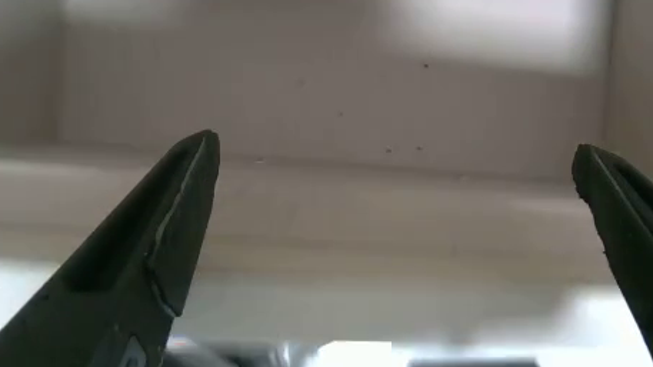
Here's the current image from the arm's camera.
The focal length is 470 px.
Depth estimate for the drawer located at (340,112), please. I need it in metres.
0.295 metres.

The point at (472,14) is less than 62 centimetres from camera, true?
Yes.

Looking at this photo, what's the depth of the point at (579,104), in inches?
11.9 inches.

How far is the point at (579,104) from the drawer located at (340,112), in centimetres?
16.1 centimetres.

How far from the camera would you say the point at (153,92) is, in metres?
0.285 metres.

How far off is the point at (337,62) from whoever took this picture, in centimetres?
29.1 centimetres.

